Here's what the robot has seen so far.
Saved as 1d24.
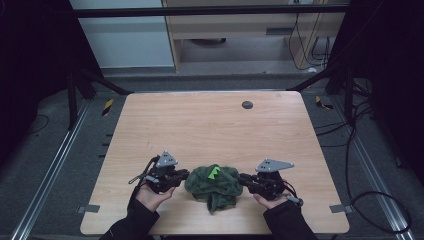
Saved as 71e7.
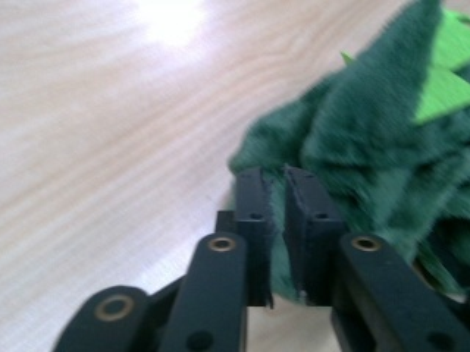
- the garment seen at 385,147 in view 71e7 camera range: 13.8 cm
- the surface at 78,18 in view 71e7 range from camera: 24.8 cm
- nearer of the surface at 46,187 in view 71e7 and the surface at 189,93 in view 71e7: the surface at 46,187 in view 71e7
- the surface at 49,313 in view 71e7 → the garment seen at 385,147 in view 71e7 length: 17.4 cm
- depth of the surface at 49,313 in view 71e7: 15.3 cm
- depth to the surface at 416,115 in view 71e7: 13.1 cm
